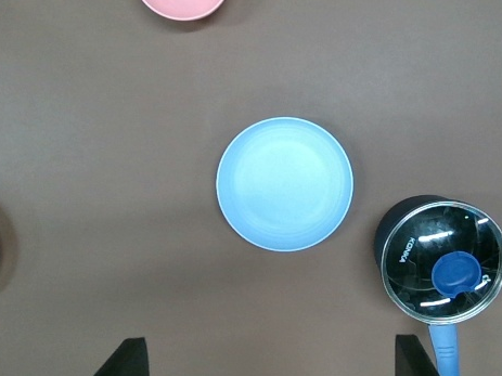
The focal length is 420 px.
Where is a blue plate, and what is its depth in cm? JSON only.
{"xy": [284, 183], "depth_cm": 63.7}
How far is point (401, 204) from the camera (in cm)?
62.5
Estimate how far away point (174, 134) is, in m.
0.63
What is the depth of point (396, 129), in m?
0.63
